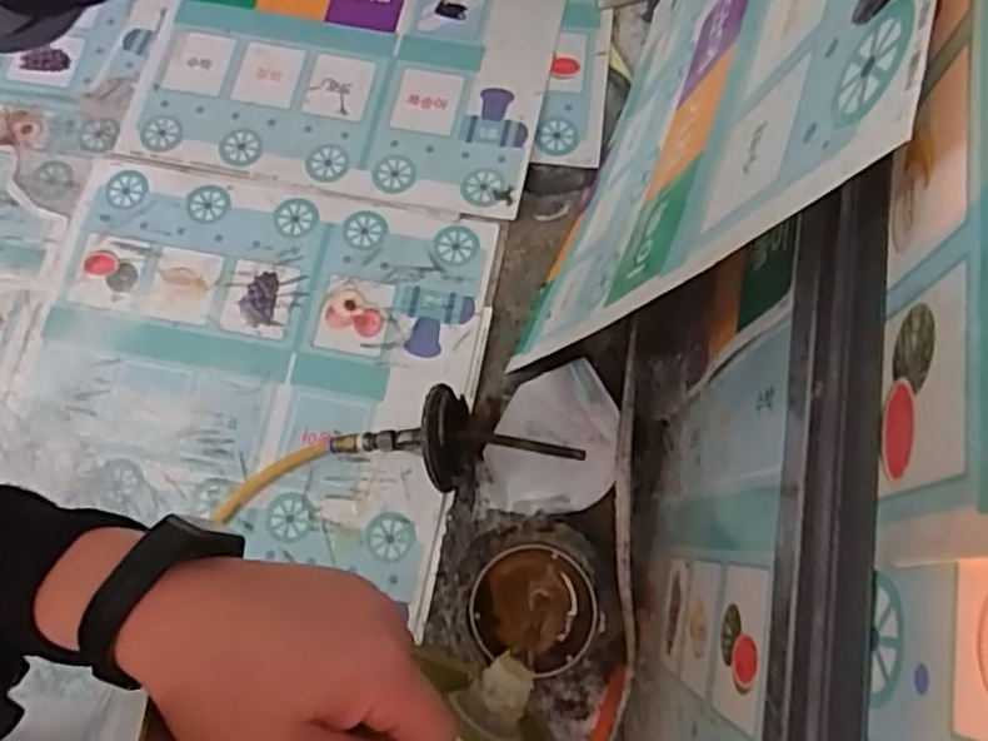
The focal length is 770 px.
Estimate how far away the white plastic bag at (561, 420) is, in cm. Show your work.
Endpoints: (576, 359), (576, 512)
True size ~ 12.4 cm
Size in pixels = 512 - 359 = 153 px
Depth = focal length * true size / size in pixels = 770 * 12.4 / 153 = 62.4 cm
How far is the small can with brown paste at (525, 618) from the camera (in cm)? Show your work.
Endpoints: (537, 542), (537, 678)
True size ~ 9.6 cm
Size in pixels = 678 - 542 = 136 px
Depth = focal length * true size / size in pixels = 770 * 9.6 / 136 = 54.4 cm
